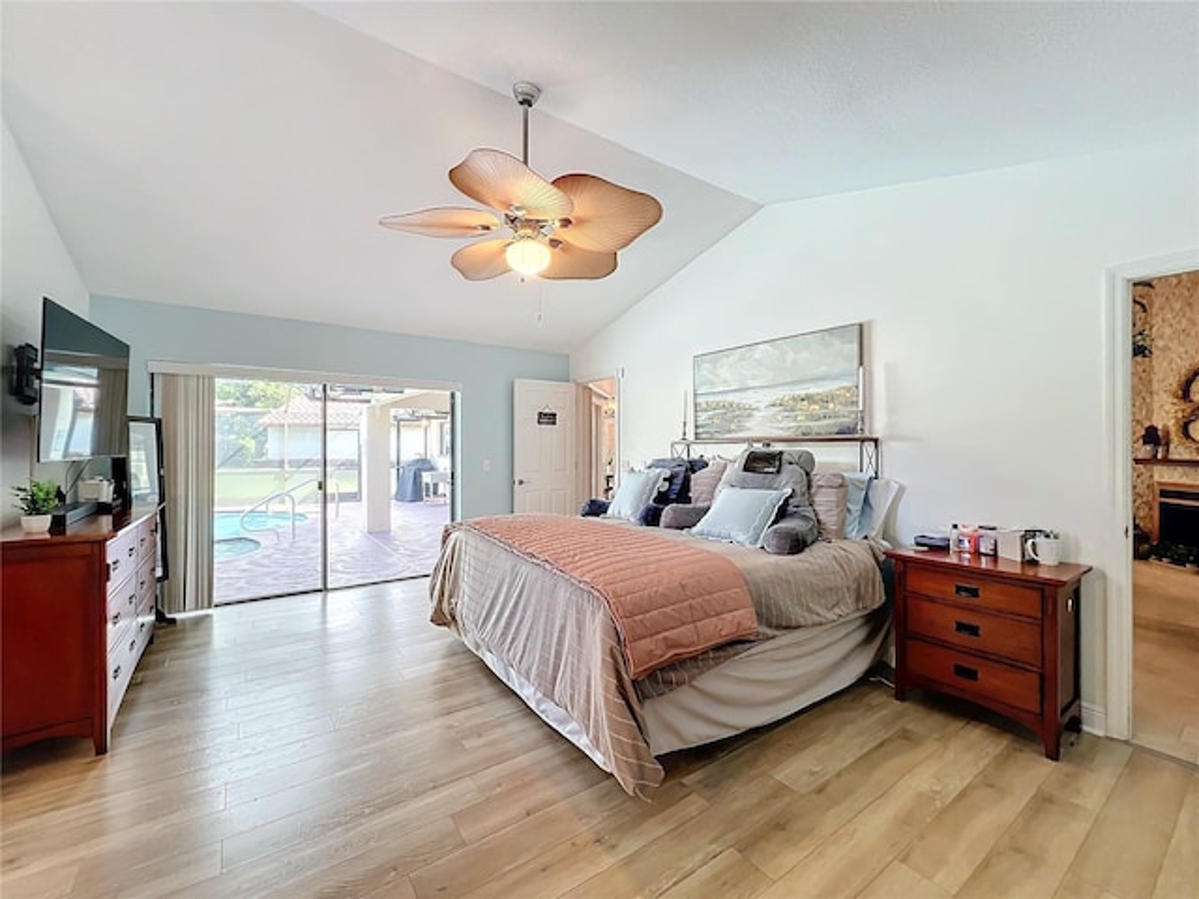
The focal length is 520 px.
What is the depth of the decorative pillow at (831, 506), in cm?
306.6
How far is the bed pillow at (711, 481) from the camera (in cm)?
376.4
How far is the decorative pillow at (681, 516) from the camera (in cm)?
350.8
